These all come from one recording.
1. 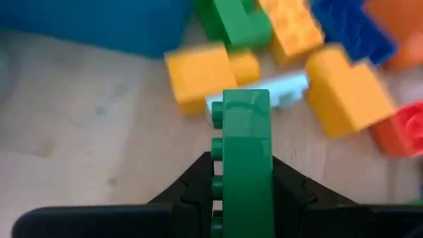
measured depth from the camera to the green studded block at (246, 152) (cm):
9
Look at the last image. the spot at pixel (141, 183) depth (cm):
14
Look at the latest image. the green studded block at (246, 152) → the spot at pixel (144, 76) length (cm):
11
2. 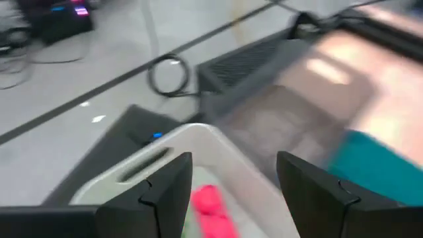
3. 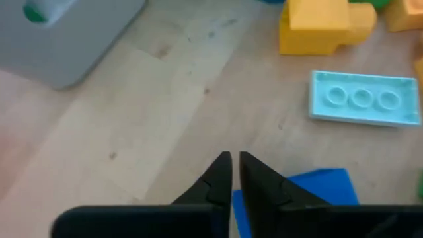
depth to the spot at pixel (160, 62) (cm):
17
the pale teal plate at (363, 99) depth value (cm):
14
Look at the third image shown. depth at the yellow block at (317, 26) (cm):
14
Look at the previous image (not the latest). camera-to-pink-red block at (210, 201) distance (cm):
21
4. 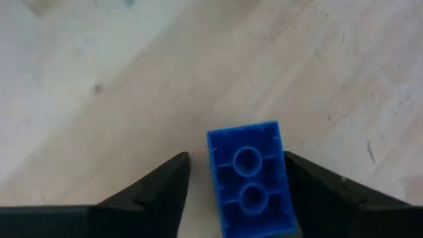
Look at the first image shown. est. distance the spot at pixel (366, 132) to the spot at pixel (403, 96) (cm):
5
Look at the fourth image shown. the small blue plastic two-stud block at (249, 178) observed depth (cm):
9
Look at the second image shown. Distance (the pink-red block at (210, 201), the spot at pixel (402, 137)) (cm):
30
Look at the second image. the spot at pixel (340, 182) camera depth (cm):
7
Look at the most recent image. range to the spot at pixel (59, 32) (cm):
11
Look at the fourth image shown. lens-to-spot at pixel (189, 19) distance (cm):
12
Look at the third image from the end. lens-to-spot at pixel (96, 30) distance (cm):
196
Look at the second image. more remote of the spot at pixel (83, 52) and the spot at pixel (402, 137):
spot at pixel (83, 52)
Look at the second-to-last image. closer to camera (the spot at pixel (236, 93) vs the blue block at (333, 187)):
blue block at (333, 187)
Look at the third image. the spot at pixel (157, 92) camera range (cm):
17
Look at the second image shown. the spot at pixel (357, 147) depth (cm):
26
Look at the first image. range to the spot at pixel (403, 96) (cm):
17
